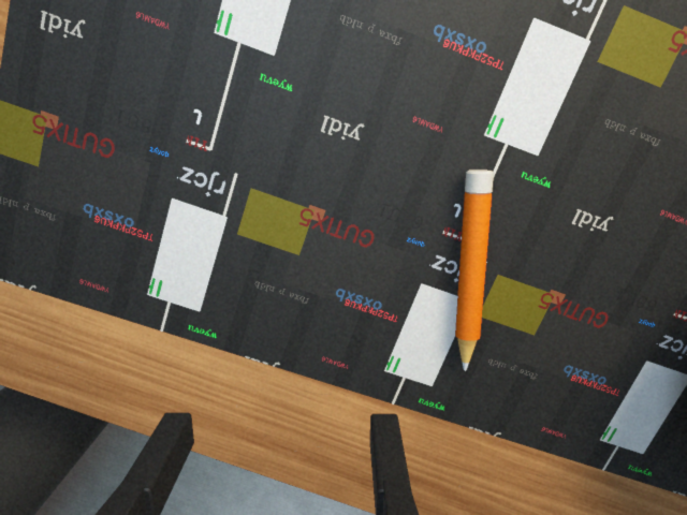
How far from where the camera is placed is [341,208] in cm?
25.7

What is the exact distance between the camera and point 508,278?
0.268 meters

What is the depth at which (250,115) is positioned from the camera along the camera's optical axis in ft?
0.797

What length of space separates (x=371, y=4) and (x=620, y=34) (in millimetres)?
129

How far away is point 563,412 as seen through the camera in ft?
0.958

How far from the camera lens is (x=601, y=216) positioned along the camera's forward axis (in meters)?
0.258

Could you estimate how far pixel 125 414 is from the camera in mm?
293

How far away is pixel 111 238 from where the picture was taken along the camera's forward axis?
0.261 m

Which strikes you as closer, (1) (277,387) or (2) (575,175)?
(2) (575,175)

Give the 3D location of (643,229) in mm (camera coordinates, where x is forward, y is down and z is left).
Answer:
(260, -16, -172)

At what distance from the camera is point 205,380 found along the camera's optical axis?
11.26 inches

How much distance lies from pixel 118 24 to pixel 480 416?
0.307 m

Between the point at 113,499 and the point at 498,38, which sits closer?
the point at 113,499

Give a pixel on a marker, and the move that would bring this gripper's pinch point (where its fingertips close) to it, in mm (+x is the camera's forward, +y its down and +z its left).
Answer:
(472, 260), offset (88, -60, -93)

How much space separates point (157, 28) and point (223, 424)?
0.235 m

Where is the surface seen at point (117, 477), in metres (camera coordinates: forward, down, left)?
(1.163, 0.566, 0.580)

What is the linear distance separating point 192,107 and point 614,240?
0.813 ft

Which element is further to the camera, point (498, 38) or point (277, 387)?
point (277, 387)
